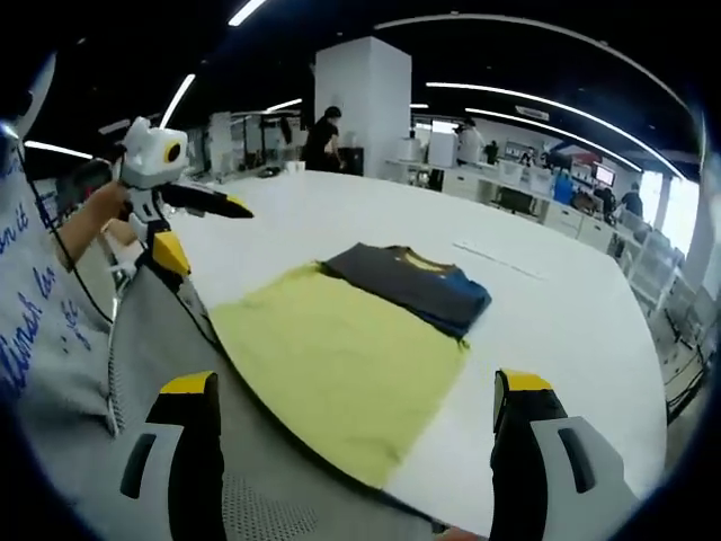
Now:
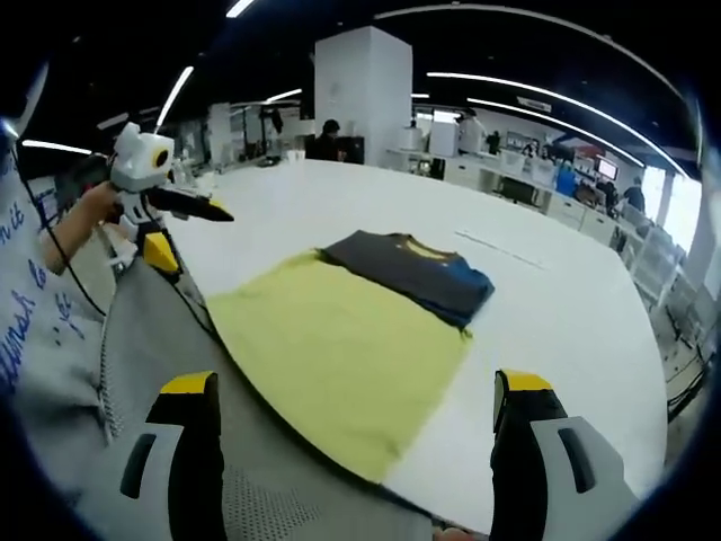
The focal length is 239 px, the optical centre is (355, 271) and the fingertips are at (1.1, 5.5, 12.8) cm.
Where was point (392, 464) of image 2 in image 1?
[393, 469]
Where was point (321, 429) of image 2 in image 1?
[322, 436]
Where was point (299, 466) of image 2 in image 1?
[299, 471]
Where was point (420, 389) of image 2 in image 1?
[418, 398]
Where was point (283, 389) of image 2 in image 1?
[284, 396]
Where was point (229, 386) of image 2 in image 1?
[231, 393]
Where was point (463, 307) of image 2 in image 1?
[460, 318]
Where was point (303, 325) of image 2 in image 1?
[305, 335]
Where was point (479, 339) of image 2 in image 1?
[476, 350]
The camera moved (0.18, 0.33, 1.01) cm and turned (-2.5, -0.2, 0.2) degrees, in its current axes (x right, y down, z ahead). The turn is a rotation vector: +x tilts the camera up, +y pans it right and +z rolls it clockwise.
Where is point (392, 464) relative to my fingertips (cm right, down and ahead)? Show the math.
Same point in image 1: (393, 469)
Lens distortion: too large to triangulate
Depth by eye ≈ 17.2 cm
Right of the camera ≈ 3.5 cm
Down from the camera ≈ 18.7 cm
From the fingertips = (right, down, depth) - fingertips = (3.5, 18.7, 17.2) - (1.1, 5.5, 12.8) = (2.4, 13.2, 4.4) cm
Would the fingertips close on that exact spot? no
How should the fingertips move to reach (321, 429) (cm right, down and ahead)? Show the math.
Same point in image 1: (322, 436)
Lens distortion: too large to triangulate
Depth by eye ≈ 20.4 cm
Right of the camera ≈ -3.5 cm
Down from the camera ≈ 16.3 cm
From the fingertips = (right, down, depth) - fingertips = (-3.5, 16.3, 20.4) - (1.1, 5.5, 12.8) = (-4.6, 10.8, 7.6) cm
Would the fingertips close on that exact spot? no
